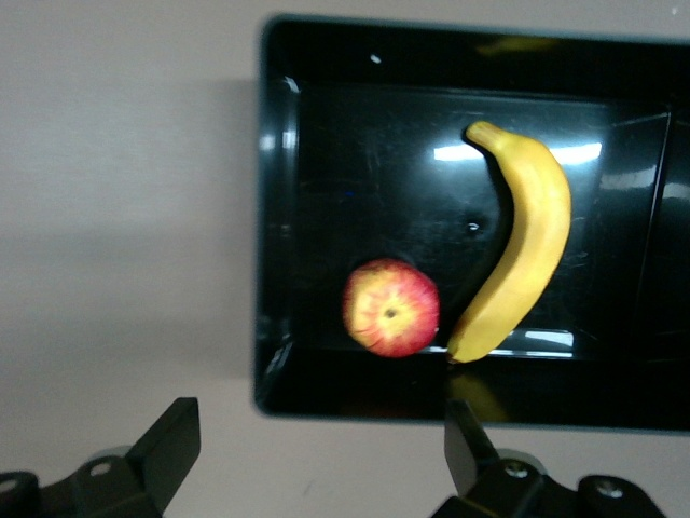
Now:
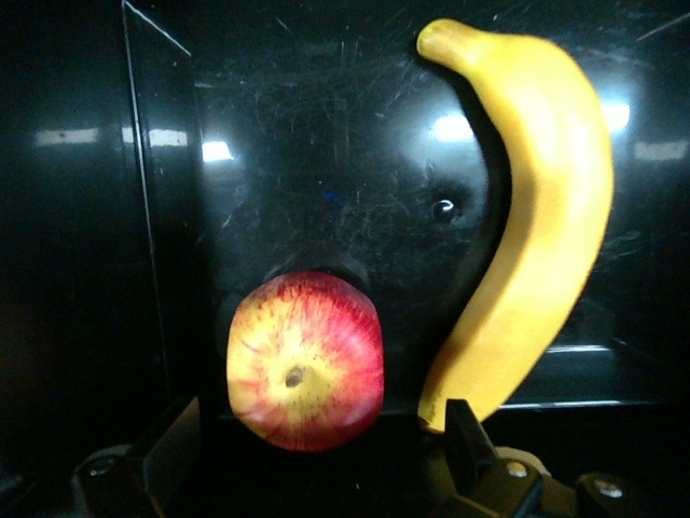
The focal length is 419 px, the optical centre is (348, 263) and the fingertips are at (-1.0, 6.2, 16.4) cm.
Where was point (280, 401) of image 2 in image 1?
[383, 325]
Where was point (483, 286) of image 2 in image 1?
[492, 276]
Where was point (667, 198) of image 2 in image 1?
[605, 234]
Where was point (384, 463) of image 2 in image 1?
[426, 375]
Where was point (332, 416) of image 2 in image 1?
[409, 336]
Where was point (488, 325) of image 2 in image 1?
[495, 297]
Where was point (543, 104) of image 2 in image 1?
[536, 177]
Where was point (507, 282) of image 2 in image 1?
[507, 274]
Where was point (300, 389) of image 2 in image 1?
[394, 319]
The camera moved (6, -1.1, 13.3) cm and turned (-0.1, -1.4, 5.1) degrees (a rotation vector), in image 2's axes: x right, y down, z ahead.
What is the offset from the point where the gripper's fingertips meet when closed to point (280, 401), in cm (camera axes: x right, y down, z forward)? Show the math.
Same point in image 1: (383, 325)
Lens distortion: small
Without the rotation = (383, 325) rotated by (0.1, 1.4, -5.1) degrees = (399, 321)
Parallax in x = 399 - 280 = 119 px
Pixels from centre = 399 - 348 = 51 px
Depth = (focal length * move right - pixels from centre * move ahead) / parallax = (419 * 6 - 51 * 13.3) / 119 = (2514 - 678.3) / 119 = 1835.7 / 119 = 15.4 cm
Right of the camera = (x - centre x) * depth / focal length = (280 - 348) * 15.4 / 419 = -2.5 cm
Down from the camera = (y - centre y) * depth / focal length = (401 - 263) * 15.4 / 419 = 5.1 cm
Offset = (right, down, depth) - fingertips = (-2.5, 5.1, 15.4) - (-1.0, 6.2, 16.4) = (-1.5, -1.1, -1.0) cm
Is that point where the fingertips would close? maybe
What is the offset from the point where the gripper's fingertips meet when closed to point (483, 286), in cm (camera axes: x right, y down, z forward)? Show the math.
Same point in image 1: (492, 276)
Lens distortion: small
Without the rotation = (492, 276) rotated by (0.1, 1.4, -5.1) degrees = (504, 262)
Parallax in y = 262 - 286 = -24 px
Pixels from centre = 262 - 263 = -1 px
Depth = (focal length * move down - pixels from centre * move ahead) / parallax = (419 * (-1.1) - (-1) * 13.3) / (-24) = (-460.9 - (-13.3)) / (-24) = -447.6 / (-24) = 18.7 cm
Right of the camera = (x - centre x) * depth / focal length = (483 - 348) * 18.7 / 419 = 6.0 cm
Down from the camera = (y - centre y) * depth / focal length = (286 - 263) * 18.7 / 419 = 1.0 cm
Offset = (right, down, depth) - fingertips = (6.0, 1.0, 18.7) - (-1.0, 6.2, 16.4) = (7.0, -5.2, 2.3) cm
Is that point where the fingertips would close? no
